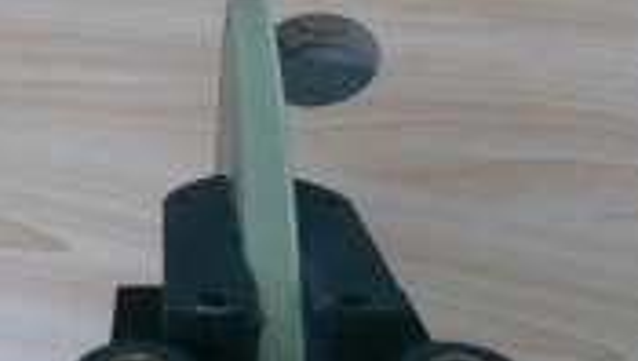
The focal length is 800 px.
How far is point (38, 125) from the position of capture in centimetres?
29.7

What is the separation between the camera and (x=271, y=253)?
0.088 metres

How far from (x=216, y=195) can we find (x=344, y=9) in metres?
0.229

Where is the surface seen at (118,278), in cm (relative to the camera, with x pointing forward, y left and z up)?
(25.7, 6.7, -3.3)

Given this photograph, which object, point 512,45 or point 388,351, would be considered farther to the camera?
point 512,45

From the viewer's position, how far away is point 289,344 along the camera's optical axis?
8.2cm

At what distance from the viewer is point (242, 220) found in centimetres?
9.2

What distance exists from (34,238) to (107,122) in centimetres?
5.6

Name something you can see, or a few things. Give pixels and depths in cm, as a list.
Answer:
- plate (264, 304): 8.5 cm

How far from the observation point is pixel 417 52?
0.311 m

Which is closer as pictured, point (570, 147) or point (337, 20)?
point (570, 147)

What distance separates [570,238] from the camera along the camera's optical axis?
263 millimetres

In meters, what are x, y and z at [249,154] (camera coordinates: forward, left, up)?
(0.097, 0.009, 0.003)

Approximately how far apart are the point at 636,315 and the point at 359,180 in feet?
0.302

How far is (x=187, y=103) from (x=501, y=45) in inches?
4.67

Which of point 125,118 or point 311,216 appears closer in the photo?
point 311,216

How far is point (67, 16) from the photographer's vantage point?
33.2 centimetres

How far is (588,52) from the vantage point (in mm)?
307
